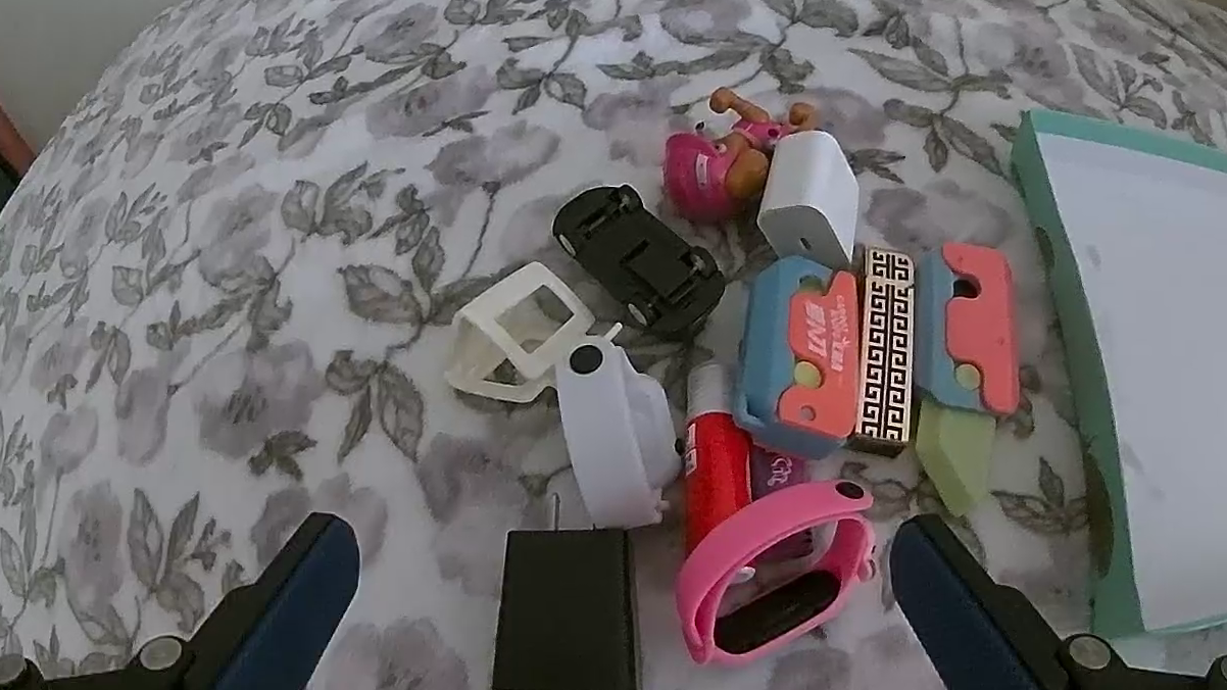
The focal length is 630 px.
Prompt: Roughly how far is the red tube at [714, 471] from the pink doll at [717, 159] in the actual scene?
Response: 11.7 centimetres

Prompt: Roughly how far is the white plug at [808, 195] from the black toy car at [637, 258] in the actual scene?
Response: 6.5 centimetres

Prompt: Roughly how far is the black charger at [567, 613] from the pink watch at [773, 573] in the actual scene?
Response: 6.8 centimetres

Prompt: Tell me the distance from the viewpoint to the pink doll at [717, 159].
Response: 22.9 centimetres

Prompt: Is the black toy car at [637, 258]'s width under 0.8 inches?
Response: no

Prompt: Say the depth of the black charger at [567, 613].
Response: 16.3 centimetres

